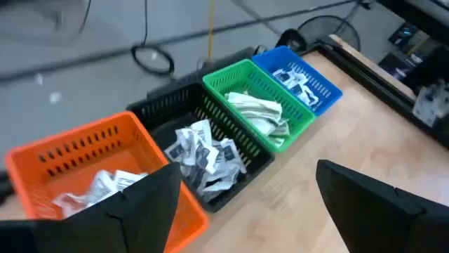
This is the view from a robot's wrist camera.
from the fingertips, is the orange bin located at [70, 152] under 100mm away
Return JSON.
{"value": false}
